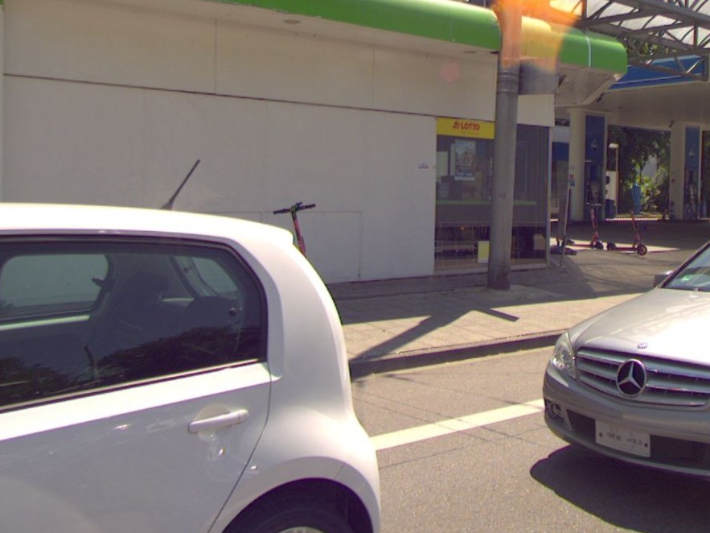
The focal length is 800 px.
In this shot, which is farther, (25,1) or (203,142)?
(203,142)

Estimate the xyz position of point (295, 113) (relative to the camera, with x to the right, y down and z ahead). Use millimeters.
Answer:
(-794, -1970, 10667)

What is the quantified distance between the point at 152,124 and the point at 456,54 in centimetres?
494

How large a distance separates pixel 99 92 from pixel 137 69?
0.50 metres

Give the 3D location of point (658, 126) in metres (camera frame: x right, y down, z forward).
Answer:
(16.48, -7.26, 41.74)

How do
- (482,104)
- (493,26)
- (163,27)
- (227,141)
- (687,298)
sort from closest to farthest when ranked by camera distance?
(687,298)
(163,27)
(227,141)
(493,26)
(482,104)

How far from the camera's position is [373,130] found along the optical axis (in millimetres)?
11425

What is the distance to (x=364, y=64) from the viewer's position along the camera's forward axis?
11.2 metres

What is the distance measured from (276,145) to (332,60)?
144cm

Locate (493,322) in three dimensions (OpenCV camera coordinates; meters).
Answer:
(1.60, 0.62, 9.22)

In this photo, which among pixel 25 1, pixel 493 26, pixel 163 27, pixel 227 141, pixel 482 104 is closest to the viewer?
pixel 25 1

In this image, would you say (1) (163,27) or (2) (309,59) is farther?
(2) (309,59)

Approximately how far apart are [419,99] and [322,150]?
187 cm

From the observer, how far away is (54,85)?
8902mm

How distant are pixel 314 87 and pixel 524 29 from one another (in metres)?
3.30

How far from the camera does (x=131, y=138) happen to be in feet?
31.0

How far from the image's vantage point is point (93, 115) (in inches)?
361

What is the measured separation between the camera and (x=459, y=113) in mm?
12313

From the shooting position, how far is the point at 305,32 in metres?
10.6

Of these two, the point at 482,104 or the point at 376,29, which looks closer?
the point at 376,29

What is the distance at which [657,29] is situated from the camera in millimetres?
19722

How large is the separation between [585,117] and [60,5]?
26.9 metres

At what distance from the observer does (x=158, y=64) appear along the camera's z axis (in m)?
9.50
